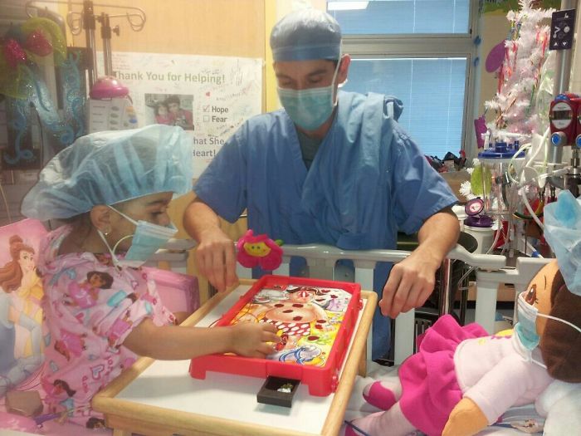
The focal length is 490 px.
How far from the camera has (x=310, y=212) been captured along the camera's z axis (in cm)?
164

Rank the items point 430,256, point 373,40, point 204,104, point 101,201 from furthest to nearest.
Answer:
point 373,40
point 204,104
point 430,256
point 101,201

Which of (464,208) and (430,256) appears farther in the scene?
(464,208)

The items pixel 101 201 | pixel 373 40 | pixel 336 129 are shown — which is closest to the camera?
pixel 101 201

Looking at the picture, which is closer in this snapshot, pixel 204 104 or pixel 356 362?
pixel 356 362

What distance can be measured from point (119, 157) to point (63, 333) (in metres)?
0.42

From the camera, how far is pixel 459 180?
153 inches

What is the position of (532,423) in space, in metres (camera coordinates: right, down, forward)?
(0.49, 0.42, 1.00)

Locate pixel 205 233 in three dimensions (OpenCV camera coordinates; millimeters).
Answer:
(-248, 46, 1438)

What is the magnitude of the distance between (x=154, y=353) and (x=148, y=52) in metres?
1.71

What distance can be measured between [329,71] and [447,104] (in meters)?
3.29

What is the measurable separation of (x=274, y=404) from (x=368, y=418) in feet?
1.55

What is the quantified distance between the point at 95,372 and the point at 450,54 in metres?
4.20

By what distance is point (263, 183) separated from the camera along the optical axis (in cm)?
168

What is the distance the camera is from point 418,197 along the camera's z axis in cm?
154

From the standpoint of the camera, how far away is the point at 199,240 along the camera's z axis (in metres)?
1.46

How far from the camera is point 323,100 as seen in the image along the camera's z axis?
155 centimetres

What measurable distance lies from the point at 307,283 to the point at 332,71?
674 millimetres

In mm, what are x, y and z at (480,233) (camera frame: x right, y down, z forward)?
(1017, 85, 2645)

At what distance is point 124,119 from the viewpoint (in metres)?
1.72

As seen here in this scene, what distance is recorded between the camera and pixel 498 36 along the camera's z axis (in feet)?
13.6

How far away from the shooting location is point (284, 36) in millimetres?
1491

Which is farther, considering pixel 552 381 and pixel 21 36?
pixel 21 36
